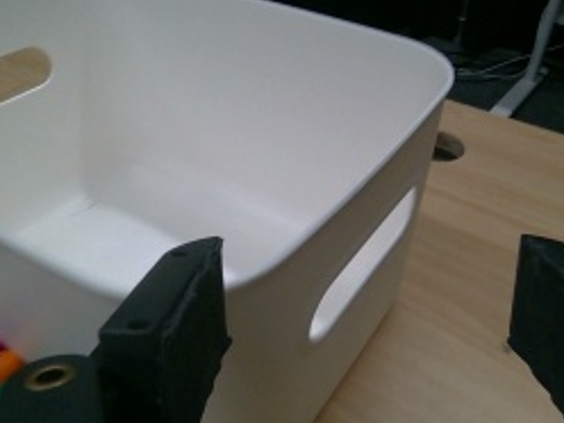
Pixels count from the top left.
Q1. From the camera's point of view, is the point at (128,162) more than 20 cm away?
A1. Yes

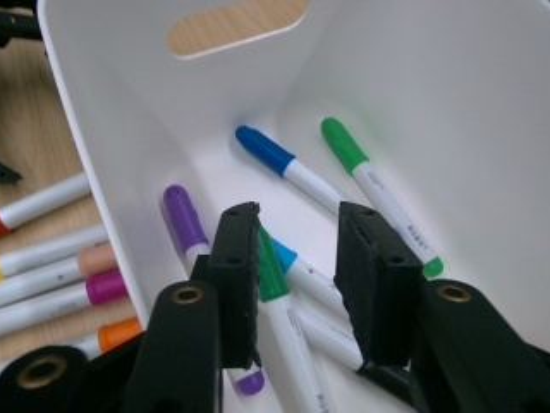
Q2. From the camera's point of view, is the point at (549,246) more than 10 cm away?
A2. Yes

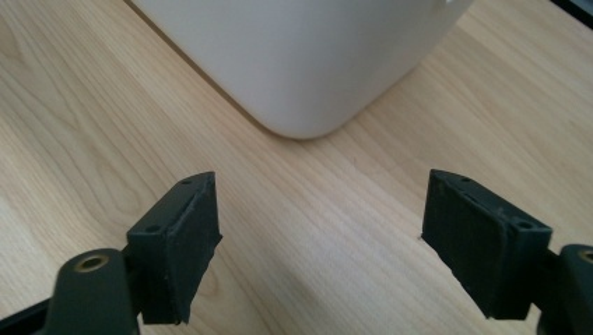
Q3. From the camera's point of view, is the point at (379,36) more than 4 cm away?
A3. Yes

